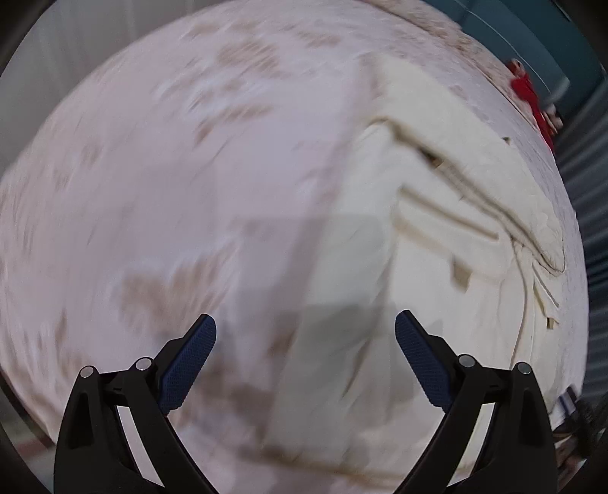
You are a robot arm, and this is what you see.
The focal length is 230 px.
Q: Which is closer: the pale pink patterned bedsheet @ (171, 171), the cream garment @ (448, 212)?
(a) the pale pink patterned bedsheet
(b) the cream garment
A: a
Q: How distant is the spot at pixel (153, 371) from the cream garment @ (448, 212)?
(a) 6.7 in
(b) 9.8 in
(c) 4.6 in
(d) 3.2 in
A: b
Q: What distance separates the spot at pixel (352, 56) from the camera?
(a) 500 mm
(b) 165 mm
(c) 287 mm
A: c
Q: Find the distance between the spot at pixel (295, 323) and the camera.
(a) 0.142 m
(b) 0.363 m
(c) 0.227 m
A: a
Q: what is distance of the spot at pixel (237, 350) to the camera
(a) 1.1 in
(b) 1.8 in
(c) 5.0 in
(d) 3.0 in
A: c
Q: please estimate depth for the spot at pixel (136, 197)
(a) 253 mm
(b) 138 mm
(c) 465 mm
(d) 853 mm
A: b
